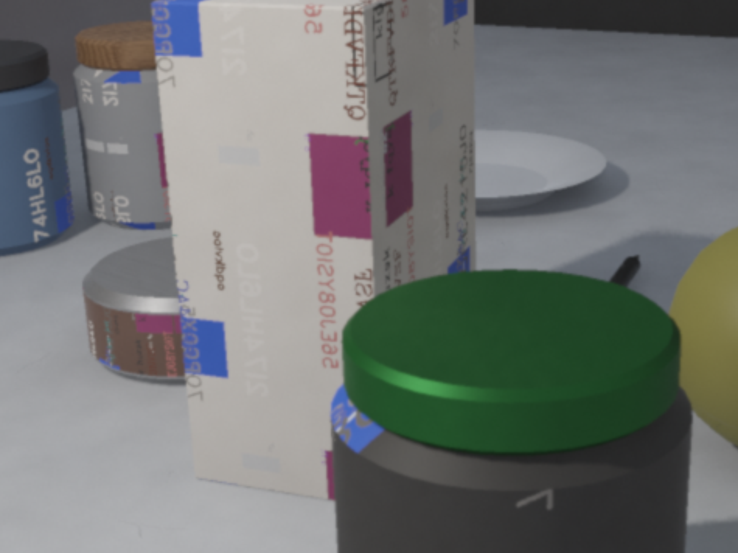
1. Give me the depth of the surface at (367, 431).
Roughly 283mm
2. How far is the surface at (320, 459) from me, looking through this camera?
Roughly 408mm
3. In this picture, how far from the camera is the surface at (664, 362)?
Roughly 274mm
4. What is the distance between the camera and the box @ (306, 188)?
Roughly 379mm
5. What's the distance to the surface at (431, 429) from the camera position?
Roughly 268mm
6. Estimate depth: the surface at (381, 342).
Roughly 286mm
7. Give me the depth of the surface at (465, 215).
Roughly 458mm
